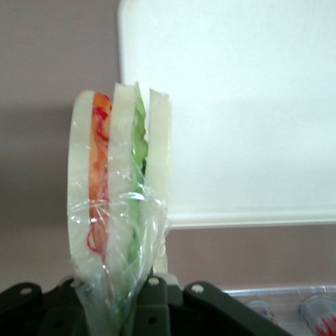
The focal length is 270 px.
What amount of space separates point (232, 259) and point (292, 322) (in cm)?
15.3

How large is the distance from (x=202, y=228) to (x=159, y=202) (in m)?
0.253

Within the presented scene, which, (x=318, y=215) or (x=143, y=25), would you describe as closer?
(x=143, y=25)

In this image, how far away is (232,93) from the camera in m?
0.305

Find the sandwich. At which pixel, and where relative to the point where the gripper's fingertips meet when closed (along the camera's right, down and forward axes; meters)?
(118, 210), offset (-0.005, -0.036, -0.047)

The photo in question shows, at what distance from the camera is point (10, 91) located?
28.6 cm

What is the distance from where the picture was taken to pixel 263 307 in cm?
40.0

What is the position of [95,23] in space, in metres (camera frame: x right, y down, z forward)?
(-0.074, -0.145, 0.271)

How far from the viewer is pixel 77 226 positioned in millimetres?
114

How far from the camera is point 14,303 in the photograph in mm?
96

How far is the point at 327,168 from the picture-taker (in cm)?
34.6

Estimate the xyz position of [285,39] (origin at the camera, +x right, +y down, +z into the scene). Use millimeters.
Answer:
(125, -137, 291)

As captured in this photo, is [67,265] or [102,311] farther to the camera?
[67,265]

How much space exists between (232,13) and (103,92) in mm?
156

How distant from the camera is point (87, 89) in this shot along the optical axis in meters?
0.292

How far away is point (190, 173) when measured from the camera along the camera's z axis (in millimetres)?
332

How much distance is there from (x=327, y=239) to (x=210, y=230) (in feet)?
0.552

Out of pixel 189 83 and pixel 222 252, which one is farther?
pixel 222 252
